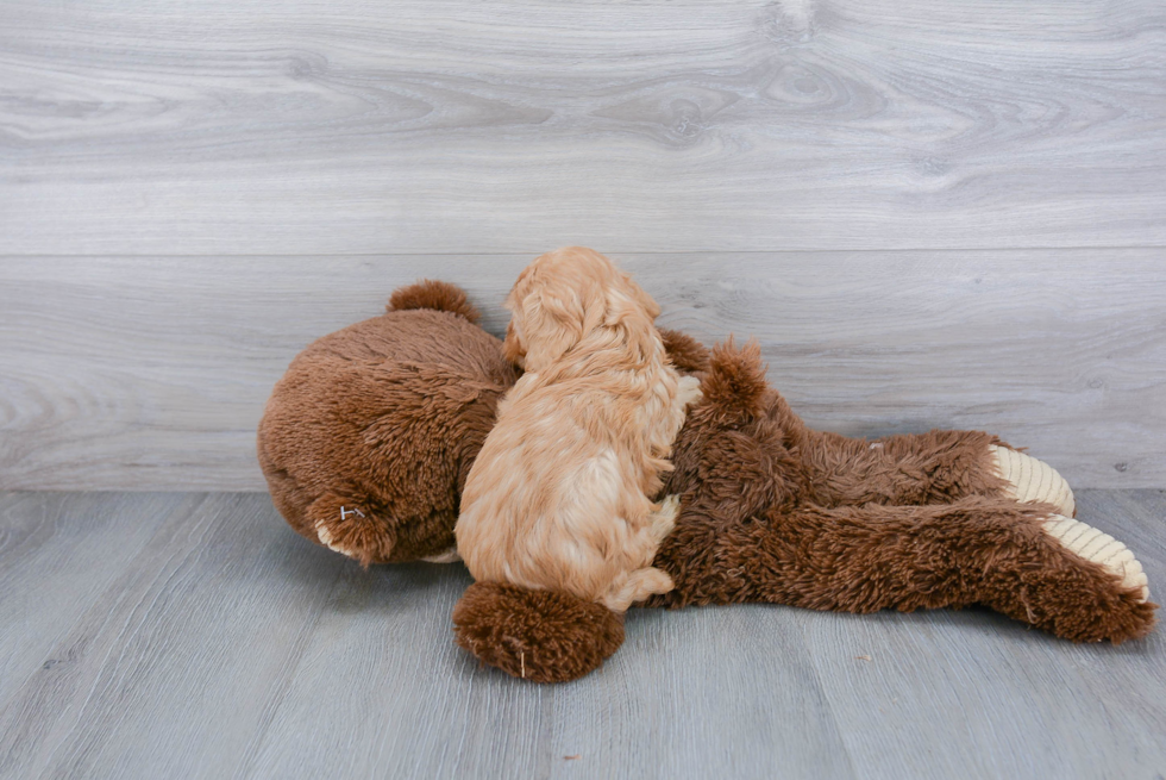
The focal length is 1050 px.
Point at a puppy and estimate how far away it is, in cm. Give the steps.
Pixel: (577, 440)
Edge pixels: (563, 590), (595, 254)
Span in the image = sqrt((595 - 563)^2 + (590 - 254)^2) = 338 px
Physical span: about 24.3 cm
Distance from the camera = focal length * physical span / span in the image = 1050 * 24.3 / 338 = 75.5 cm
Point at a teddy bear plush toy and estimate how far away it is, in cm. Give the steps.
Pixel: (729, 481)
Edge pixels: (265, 431), (1143, 574)
Span in the image = sqrt((1143 - 265)^2 + (574 - 431)^2) = 890 px
Physical span: about 68.7 cm
Distance from the camera = focal length * physical span / span in the image = 1050 * 68.7 / 890 = 81.1 cm
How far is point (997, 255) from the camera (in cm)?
92.4
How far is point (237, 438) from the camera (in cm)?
101.5
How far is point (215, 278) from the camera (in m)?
0.96
